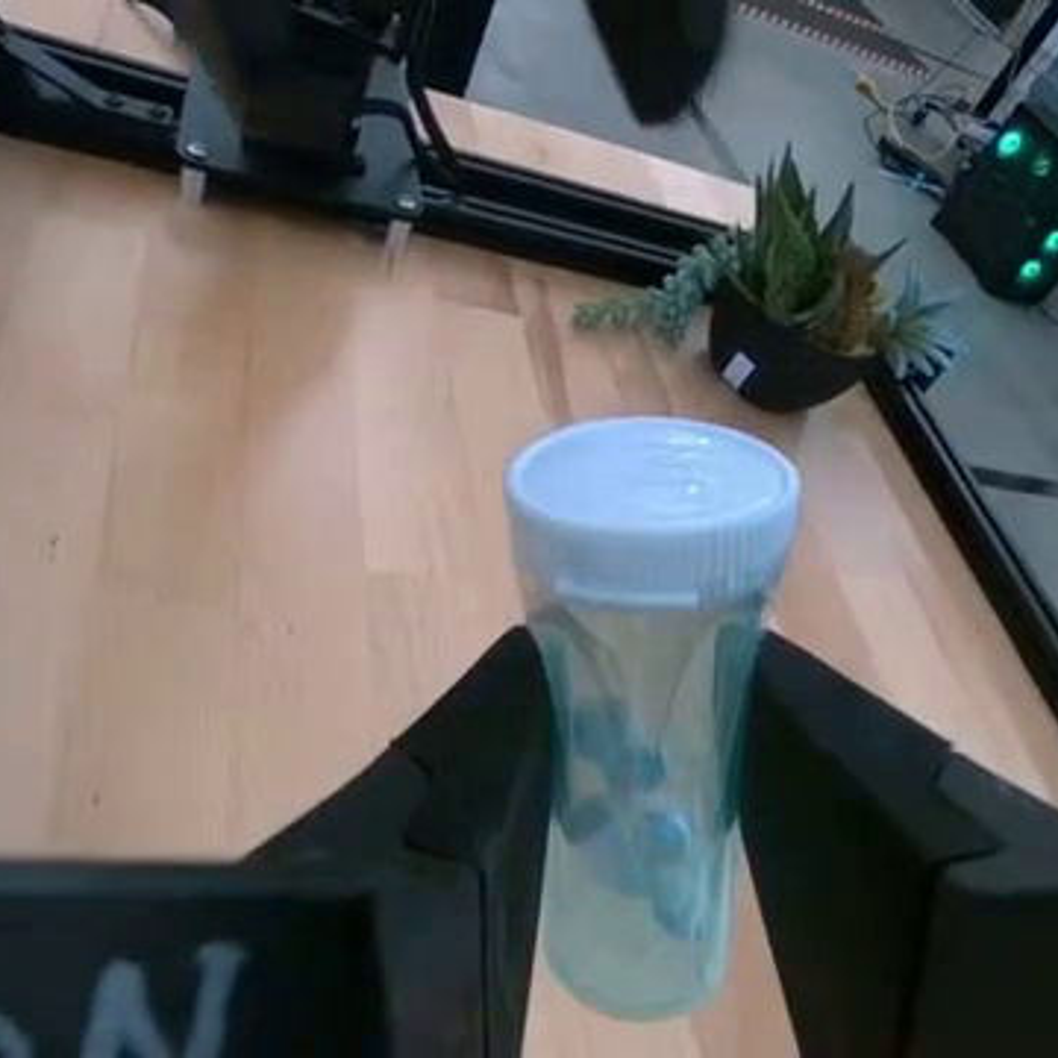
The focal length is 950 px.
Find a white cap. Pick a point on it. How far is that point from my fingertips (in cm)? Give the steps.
Where the fingertips would meet: at (646, 679), depth ≈ 10.9 cm
White cap: at (650, 498), depth ≈ 8.3 cm
Forward = object depth − fingertip depth = 8.3 − 10.9 = -2.6 cm
Right of the fingertips ≈ -0.2 cm
Down from the fingertips ≈ -2.0 cm
Total distance = √(forward² + right² + down²) = √((-2.6)² + (-0.2)² + (-2.0)²) = 3.3 cm
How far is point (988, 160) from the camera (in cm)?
326.5
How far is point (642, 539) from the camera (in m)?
0.08
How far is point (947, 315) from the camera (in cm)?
51.4
